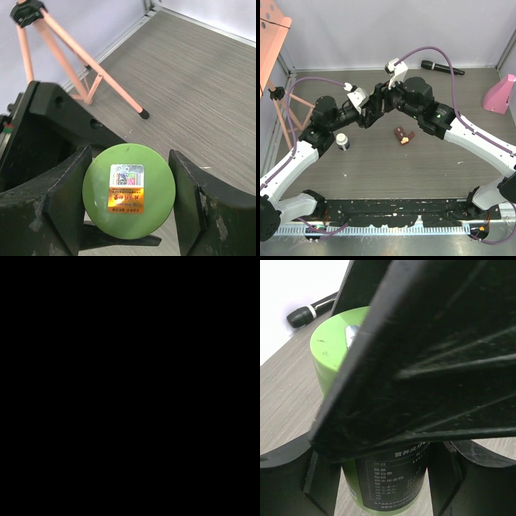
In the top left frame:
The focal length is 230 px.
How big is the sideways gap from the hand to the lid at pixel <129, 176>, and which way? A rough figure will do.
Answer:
1 mm right
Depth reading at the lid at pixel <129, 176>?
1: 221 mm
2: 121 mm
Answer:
2
